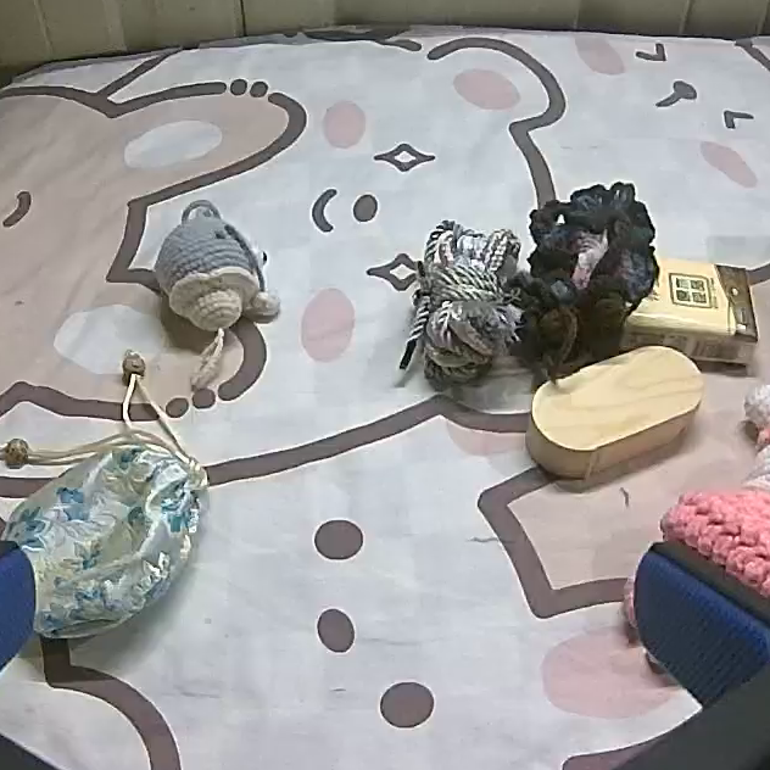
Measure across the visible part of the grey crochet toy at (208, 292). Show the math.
Real size ≈ 5.3 cm
Edge pixels: (167, 307), (264, 274)
Apparent size = sqrt((264 - 167)^2 + (307 - 274)^2) = 102 px
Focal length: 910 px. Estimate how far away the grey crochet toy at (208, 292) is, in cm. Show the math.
Distance = focal length * real size / apparent size = 910 * 5.3 / 102 = 47.3 cm
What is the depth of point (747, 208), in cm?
53.4
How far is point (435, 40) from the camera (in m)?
0.645
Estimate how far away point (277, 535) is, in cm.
40.3
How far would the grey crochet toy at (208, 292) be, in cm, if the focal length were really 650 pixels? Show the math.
Distance = focal length * real size / apparent size = 650 * 5.3 / 102 = 33.8 cm
